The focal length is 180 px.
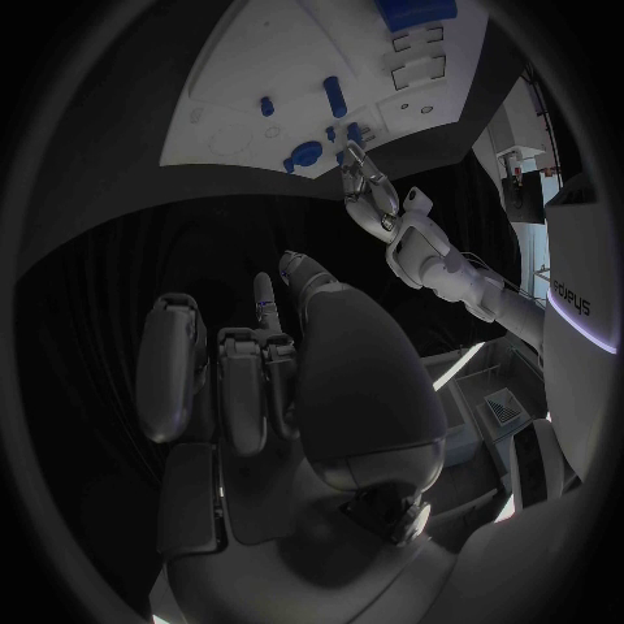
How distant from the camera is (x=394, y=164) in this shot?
0.45 metres

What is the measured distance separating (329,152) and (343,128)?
0.312 ft

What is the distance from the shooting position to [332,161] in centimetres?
36.2

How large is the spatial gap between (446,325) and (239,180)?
4.443ft

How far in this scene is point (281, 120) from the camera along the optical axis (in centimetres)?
18.2

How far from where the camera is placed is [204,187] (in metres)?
0.27

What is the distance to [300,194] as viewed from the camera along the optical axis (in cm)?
52.9

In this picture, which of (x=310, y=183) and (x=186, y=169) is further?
(x=310, y=183)

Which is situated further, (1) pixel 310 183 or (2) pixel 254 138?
(1) pixel 310 183

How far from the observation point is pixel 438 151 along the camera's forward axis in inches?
14.05

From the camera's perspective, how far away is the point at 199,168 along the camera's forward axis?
20.9cm

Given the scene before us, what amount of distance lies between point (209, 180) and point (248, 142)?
0.10m

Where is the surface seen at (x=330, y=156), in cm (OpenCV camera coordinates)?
(5.0, -28.1, 33.4)

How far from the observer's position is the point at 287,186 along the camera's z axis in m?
0.44

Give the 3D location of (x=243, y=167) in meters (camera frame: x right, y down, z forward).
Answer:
(-0.119, -0.212, 0.265)

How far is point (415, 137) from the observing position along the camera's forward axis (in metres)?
0.29

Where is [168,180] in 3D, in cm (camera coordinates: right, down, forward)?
(-22.0, -16.5, 18.9)

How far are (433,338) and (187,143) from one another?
1.45 metres

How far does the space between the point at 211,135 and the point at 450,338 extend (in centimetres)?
153.0

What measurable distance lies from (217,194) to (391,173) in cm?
60.0
